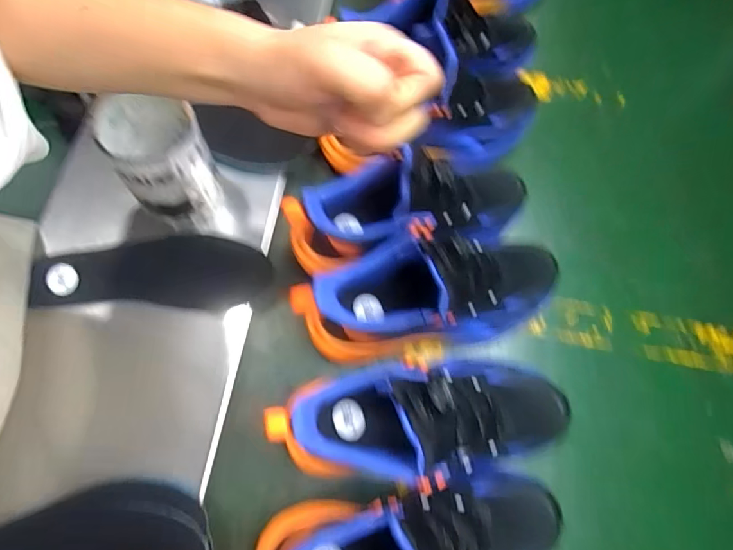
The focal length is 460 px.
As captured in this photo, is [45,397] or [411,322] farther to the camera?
[45,397]

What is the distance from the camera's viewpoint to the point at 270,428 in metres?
0.325

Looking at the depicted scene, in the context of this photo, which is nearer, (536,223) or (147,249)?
(147,249)

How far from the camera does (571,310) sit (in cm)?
50.0

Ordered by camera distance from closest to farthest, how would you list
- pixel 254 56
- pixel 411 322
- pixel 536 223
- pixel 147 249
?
pixel 254 56 → pixel 411 322 → pixel 147 249 → pixel 536 223

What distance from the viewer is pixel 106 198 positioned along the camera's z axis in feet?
1.732

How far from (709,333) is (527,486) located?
27.9 centimetres

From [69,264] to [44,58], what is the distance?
0.251 meters

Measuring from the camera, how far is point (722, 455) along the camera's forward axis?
1.531 feet

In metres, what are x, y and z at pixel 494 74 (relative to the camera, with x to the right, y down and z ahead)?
(0.148, -0.237, 0.538)

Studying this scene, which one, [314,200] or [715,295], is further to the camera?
[715,295]

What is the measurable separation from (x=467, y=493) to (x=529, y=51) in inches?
19.99

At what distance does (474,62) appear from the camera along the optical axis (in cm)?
52.1

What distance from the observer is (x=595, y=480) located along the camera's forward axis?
0.446 metres

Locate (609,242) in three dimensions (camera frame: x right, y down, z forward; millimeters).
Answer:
(269, -37, 525)

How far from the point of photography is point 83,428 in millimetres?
478

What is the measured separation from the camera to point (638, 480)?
44.9 cm

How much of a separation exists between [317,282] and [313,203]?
0.229 feet

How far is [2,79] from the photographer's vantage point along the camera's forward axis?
244mm

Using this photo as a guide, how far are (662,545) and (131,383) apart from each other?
1.857 ft

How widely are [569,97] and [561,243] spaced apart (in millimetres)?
224

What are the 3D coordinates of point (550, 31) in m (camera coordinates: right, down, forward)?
(0.250, -0.334, 0.630)

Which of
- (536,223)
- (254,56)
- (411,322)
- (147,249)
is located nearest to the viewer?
(254,56)
